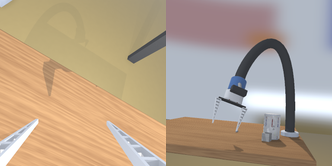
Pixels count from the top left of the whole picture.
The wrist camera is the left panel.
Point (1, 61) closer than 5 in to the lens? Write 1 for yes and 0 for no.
0
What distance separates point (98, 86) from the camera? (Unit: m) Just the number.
0.226
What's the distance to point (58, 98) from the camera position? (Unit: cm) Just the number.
17.9
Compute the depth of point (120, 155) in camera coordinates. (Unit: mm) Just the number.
196
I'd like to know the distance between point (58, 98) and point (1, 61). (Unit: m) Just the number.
0.127
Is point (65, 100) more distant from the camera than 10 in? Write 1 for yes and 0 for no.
0
